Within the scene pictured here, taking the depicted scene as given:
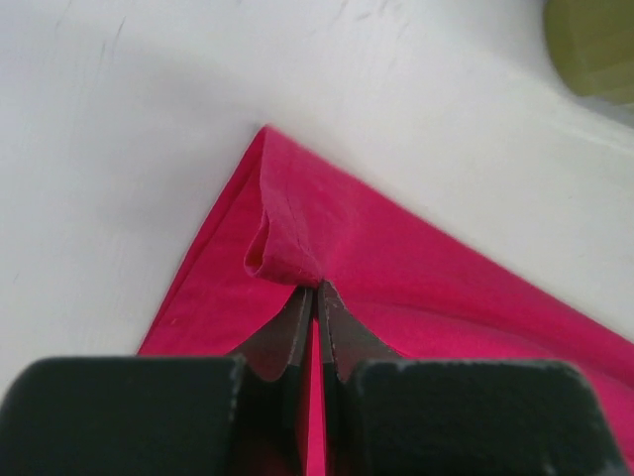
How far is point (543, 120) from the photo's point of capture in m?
0.243

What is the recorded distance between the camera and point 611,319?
0.895 ft

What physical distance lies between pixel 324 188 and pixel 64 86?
142mm

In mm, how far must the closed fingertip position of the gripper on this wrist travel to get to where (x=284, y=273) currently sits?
13

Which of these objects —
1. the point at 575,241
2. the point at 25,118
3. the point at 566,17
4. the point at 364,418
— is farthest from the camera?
the point at 575,241

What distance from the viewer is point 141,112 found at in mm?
202

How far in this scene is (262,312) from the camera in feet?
0.722

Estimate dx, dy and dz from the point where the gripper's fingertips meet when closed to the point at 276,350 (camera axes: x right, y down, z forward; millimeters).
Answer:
(-6, 5, -68)

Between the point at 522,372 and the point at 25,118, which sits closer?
the point at 522,372

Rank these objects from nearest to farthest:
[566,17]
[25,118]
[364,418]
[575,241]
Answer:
1. [364,418]
2. [25,118]
3. [566,17]
4. [575,241]

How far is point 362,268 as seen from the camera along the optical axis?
221mm

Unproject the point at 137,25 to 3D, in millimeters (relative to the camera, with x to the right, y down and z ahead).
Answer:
(-91, -111, 196)

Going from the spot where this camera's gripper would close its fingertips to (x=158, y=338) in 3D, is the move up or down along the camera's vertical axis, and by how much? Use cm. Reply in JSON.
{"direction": "down", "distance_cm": 3.6}

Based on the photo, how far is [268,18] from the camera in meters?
0.207

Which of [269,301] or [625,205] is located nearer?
[269,301]

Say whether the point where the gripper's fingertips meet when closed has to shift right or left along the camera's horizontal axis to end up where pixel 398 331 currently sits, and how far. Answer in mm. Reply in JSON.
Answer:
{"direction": "right", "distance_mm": 53}

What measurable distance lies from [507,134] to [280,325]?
21.2 cm

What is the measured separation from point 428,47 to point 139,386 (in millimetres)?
243

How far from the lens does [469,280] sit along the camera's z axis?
0.797ft

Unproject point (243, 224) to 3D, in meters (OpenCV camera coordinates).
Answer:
(-0.040, -0.011, 0.216)

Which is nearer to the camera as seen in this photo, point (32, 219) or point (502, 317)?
point (32, 219)

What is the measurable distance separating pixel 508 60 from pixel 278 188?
163mm

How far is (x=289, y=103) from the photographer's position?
0.214 m

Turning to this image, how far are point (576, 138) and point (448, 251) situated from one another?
0.115 m

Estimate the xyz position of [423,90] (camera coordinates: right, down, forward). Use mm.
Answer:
(64, -90, 227)

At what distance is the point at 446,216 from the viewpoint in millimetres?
240

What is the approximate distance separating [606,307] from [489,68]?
18.7 cm
